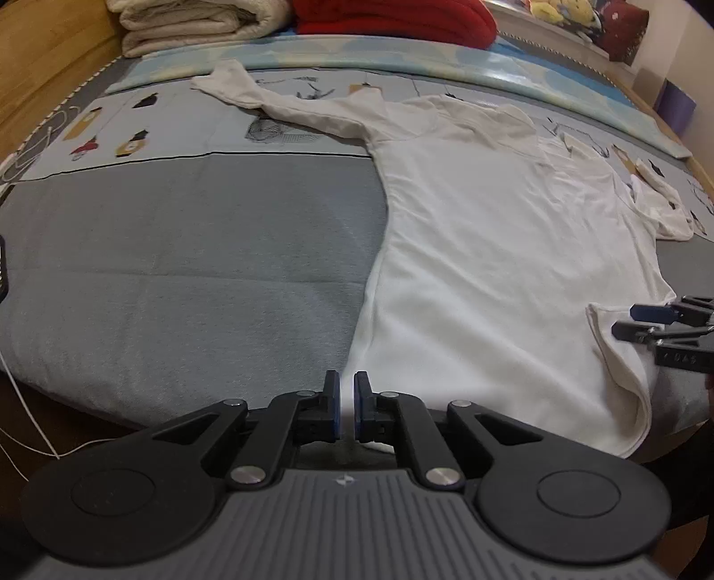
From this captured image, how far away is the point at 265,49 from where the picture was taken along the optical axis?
660 mm

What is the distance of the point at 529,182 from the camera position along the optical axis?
0.413 m

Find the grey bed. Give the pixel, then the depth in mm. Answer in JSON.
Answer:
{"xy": [187, 249], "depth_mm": 334}

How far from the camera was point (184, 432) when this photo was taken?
0.077 m

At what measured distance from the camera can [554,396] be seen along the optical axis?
25.7 cm

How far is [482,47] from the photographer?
0.726m

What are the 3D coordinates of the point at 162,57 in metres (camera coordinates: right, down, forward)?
(-0.543, -0.699, 0.665)

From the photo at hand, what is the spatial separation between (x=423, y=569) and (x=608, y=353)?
363mm

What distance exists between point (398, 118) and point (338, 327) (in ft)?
1.213

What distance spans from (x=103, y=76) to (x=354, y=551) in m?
1.230

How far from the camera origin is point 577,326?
0.298m

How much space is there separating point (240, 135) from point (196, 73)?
364 mm

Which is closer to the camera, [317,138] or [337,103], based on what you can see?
[317,138]

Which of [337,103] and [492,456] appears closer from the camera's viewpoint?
[492,456]

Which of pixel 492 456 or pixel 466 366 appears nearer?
pixel 492 456

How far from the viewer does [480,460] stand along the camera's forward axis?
0.069 meters

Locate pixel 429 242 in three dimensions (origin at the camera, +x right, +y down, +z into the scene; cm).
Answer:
(8.6, -5.8, 34.3)

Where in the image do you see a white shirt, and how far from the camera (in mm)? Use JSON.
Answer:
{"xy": [482, 249], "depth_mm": 342}

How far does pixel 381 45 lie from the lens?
68.4 centimetres
